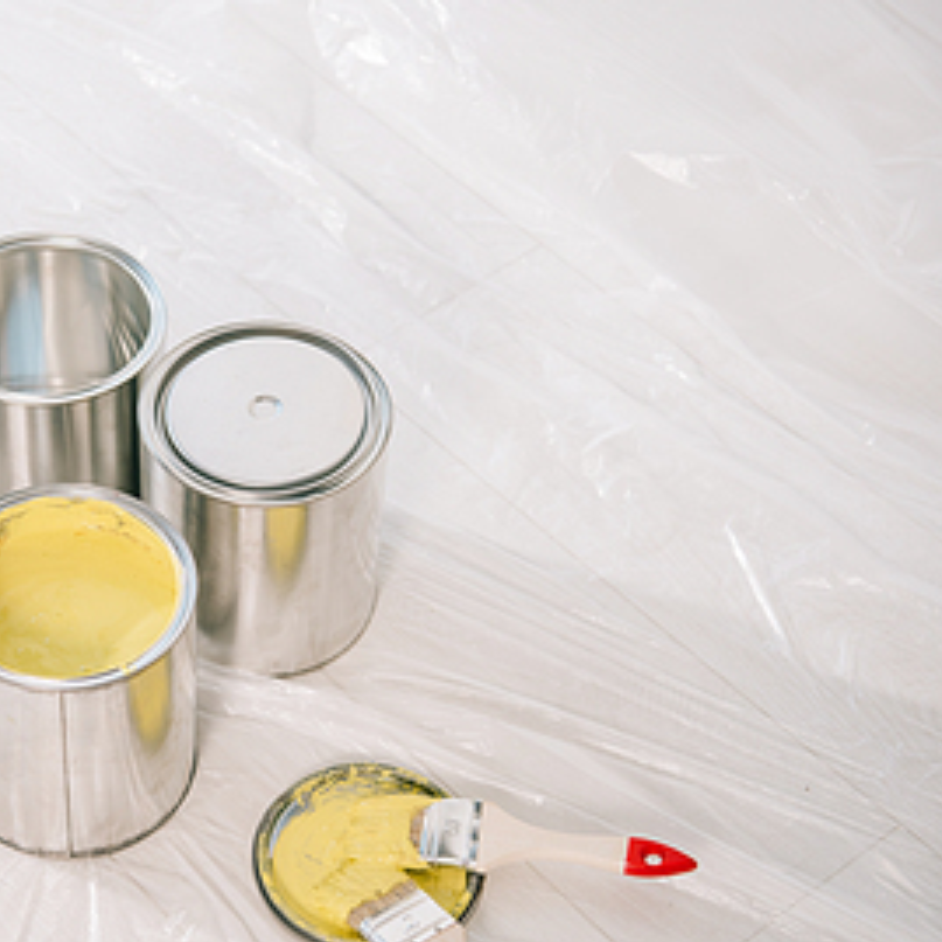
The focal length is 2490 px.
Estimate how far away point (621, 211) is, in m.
2.01
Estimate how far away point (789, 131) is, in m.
1.99
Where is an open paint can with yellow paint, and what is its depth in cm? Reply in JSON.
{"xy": [68, 667], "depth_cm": 163.7}
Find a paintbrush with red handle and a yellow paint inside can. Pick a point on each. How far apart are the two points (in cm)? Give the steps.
Paintbrush with red handle: at (495, 838), depth: about 160.3 cm
Yellow paint inside can: at (64, 590), depth: about 167.1 cm
Difference across the image: about 32.3 cm
Depth difference = 167.1 - 160.3 = 6.8 cm
Straight-line distance = sqrt(difference across the image^2 + depth difference^2) = sqrt(32.3^2 + 6.8^2) = 33.0 cm
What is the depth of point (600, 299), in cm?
196.9
